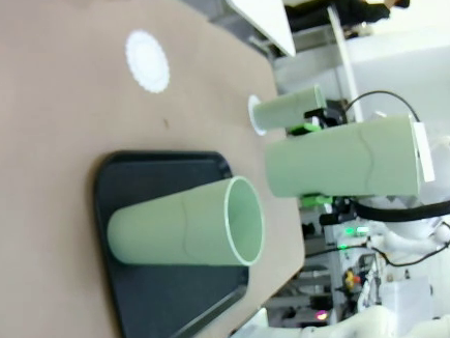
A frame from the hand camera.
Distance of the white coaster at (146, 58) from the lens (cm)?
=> ~51.0 cm
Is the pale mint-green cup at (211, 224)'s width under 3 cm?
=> no
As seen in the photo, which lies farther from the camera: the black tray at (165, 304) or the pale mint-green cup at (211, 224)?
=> the black tray
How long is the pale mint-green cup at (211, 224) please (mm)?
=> ~171 mm
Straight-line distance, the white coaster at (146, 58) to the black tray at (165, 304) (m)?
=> ~0.352 m
